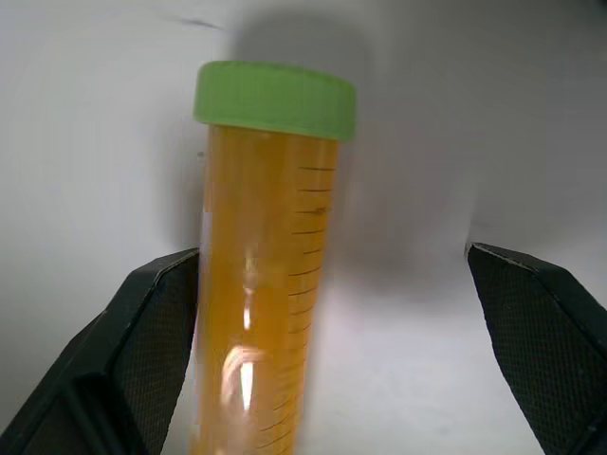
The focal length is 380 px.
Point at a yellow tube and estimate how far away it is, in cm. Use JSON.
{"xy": [268, 180], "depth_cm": 7.3}
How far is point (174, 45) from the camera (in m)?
0.09
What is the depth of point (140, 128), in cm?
9.9
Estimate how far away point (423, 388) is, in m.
0.12
